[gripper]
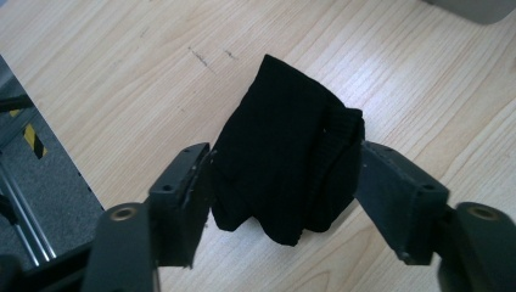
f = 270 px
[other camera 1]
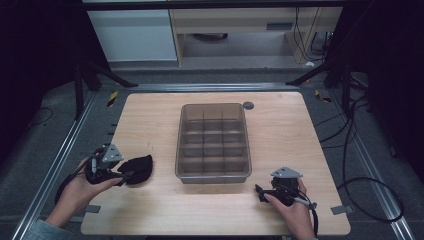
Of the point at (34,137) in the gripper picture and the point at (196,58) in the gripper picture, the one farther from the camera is the point at (34,137) in the gripper picture.
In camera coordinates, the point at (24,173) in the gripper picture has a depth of 1138 millimetres.
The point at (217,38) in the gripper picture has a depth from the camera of 241 millimetres.
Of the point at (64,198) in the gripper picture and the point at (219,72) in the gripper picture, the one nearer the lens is the point at (219,72) in the gripper picture.
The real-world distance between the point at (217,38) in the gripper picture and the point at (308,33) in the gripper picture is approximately 82 millimetres.
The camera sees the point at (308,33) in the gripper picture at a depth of 219 millimetres.
